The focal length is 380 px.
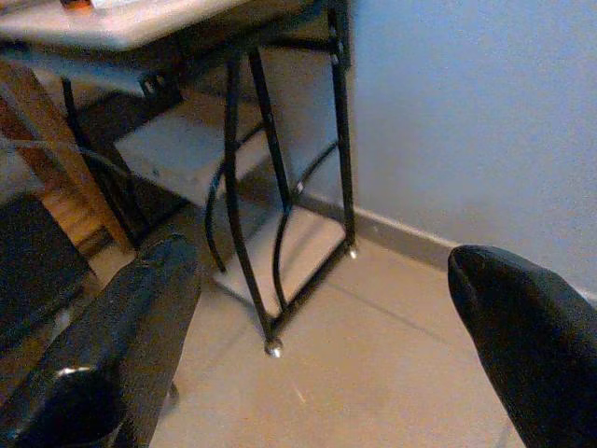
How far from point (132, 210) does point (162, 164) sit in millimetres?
309

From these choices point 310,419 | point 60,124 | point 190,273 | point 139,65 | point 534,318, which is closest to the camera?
point 534,318

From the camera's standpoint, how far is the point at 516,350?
0.243 ft

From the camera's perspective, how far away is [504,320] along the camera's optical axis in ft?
0.255

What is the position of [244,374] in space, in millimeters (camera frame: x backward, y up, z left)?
(-861, -348, 120)

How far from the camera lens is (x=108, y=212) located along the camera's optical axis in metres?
1.086

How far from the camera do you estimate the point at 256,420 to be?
0.791 meters

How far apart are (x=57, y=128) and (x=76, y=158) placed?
0.273ft

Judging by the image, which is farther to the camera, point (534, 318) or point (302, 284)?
point (302, 284)

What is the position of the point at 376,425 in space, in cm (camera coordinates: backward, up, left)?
(-74.7, -40.2, -15.6)

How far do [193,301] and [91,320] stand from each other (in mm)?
32

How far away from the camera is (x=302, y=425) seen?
2.528 ft

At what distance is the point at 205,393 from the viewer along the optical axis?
0.845 meters

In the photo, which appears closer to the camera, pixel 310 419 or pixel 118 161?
pixel 310 419

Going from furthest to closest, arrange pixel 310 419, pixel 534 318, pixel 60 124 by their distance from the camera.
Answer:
pixel 60 124
pixel 310 419
pixel 534 318

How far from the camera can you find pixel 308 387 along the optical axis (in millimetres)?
816

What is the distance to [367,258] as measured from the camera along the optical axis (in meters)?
1.043

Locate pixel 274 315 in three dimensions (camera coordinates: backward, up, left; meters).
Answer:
(-0.893, -0.222, 0.054)

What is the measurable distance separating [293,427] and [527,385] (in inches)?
31.56

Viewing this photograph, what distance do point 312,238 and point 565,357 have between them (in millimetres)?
982

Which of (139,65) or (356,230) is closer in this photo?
(139,65)

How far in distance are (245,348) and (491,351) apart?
2.896ft

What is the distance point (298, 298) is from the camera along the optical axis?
915 mm
